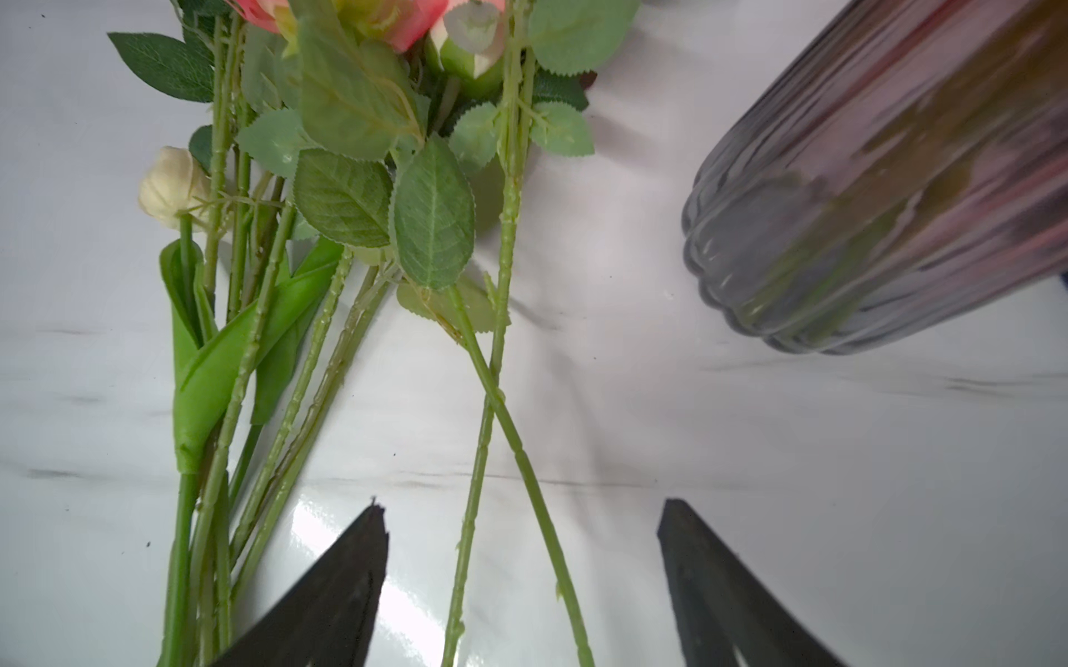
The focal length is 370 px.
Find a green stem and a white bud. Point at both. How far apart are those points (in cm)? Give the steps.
Green stem: at (376, 283), depth: about 18.3 cm
White bud: at (176, 186), depth: about 19.2 cm
Offset in the image plane: about 11.7 cm
Depth offset = 19.2 - 18.3 = 0.9 cm
Straight-line distance = sqrt(offset in the image plane^2 + depth offset^2) = sqrt(11.7^2 + 0.9^2) = 11.7 cm
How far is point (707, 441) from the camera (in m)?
0.169
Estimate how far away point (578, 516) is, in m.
0.167
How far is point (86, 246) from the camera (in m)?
0.223
